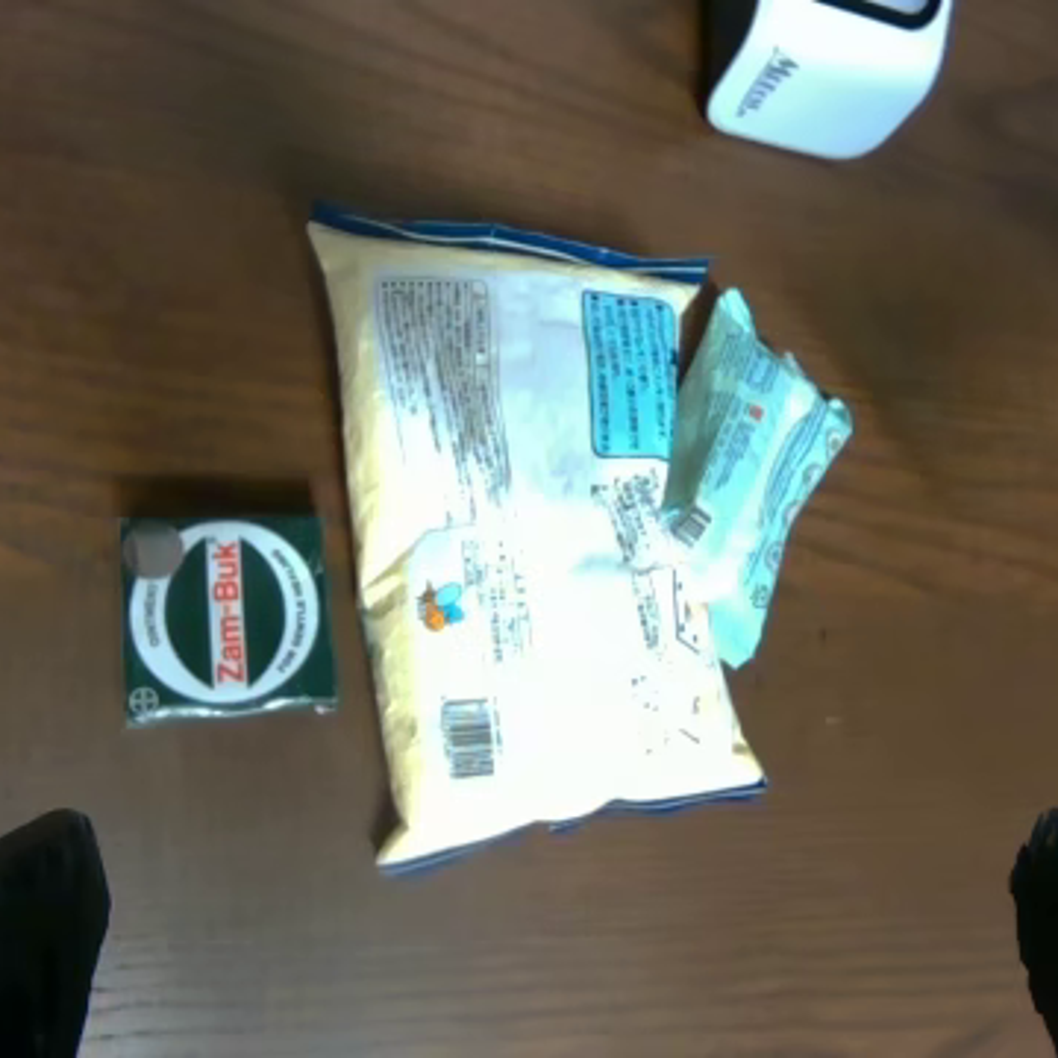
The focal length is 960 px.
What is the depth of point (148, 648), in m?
0.28
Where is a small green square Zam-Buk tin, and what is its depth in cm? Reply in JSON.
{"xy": [227, 577], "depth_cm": 29.4}
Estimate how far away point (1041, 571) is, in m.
0.44
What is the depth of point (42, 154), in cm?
32.0
